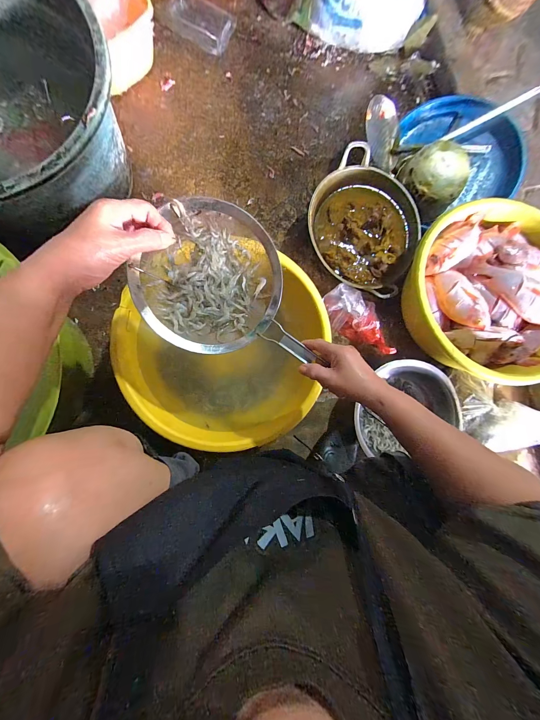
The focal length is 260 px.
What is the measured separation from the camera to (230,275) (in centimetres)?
41.9

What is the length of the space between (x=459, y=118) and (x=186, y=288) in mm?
942

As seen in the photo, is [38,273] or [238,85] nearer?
[38,273]

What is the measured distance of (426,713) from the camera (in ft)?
0.559

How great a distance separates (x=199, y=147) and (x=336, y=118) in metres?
0.416

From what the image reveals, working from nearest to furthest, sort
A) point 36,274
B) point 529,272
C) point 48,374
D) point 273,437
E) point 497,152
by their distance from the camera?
1. point 36,274
2. point 48,374
3. point 273,437
4. point 529,272
5. point 497,152

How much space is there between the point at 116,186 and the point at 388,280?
73.2 centimetres

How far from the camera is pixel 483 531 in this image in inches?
9.80

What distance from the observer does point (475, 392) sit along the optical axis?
699 mm

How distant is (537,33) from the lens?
86.6 cm

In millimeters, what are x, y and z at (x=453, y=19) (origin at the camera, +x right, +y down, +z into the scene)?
(524, -973, 745)

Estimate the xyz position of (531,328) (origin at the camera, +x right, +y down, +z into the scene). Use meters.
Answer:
(0.613, -0.074, 0.612)

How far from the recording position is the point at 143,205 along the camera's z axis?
28.3 cm

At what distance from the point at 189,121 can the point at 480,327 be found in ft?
3.054

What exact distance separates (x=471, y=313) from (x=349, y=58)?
2.799 ft

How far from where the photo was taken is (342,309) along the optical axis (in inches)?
28.21

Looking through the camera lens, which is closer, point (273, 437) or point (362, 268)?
point (273, 437)

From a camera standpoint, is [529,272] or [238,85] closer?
[529,272]

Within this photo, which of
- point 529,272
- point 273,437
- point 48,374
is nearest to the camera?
point 48,374

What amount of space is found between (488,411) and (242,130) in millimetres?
1032

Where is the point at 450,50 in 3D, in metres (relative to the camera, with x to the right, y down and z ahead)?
(0.524, -0.899, 0.757)

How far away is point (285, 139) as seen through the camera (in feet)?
2.474

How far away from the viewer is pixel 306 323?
568 mm
